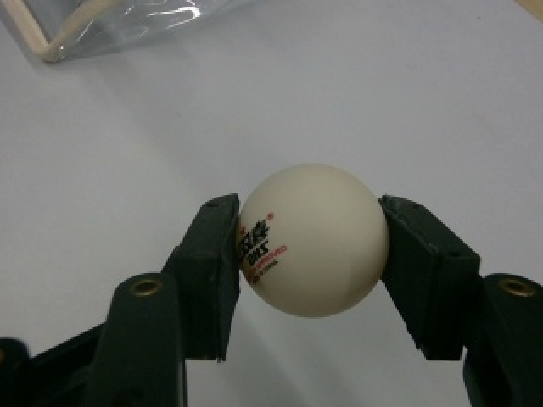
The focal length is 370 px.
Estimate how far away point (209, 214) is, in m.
0.09
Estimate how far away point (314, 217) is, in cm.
7.5
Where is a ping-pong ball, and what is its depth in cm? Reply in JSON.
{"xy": [313, 238], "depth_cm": 7.4}
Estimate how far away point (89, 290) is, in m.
0.16
